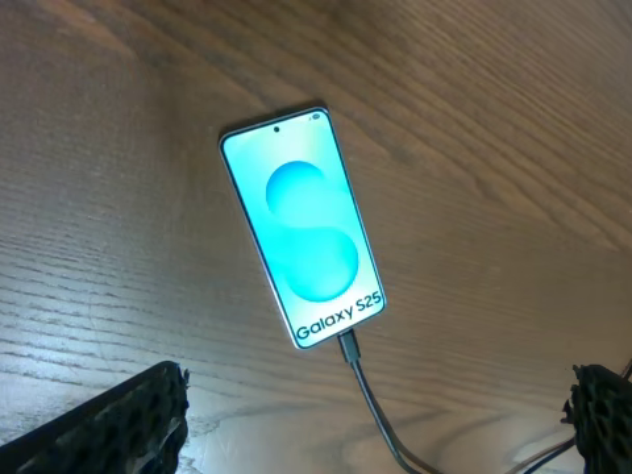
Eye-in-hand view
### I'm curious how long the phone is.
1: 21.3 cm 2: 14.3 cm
2

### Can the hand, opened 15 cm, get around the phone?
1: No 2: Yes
2

